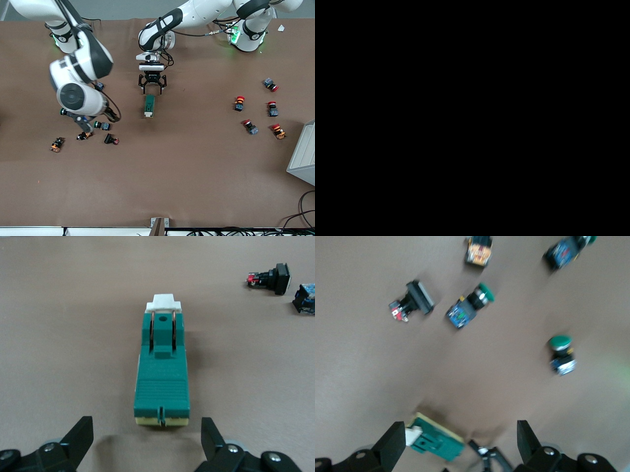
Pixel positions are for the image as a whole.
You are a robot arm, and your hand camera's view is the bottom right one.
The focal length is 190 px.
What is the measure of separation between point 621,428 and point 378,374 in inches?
25.19

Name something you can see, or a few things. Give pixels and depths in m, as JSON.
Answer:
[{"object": "load switch", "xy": [435, 439], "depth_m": 0.346}]

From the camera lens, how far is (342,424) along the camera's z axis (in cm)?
34.3

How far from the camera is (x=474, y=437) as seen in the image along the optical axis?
0.42 m

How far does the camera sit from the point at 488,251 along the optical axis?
282mm

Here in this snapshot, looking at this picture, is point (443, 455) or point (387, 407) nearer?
point (387, 407)

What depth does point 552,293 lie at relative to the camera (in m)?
0.36

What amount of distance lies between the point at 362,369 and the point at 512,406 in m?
0.30

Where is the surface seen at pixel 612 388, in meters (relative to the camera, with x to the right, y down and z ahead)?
(0.349, 0.084, 0.474)

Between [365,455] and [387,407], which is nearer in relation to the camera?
[365,455]

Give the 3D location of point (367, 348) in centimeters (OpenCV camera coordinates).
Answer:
(-17.5, -1.1, 31.2)

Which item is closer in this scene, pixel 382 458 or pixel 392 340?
pixel 382 458

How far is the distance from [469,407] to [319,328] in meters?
0.29

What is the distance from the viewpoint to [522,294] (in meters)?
0.34

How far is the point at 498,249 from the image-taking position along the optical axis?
310 mm

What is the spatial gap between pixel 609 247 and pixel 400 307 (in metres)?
0.39

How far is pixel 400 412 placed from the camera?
1.188 ft

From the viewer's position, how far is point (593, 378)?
17.67 inches
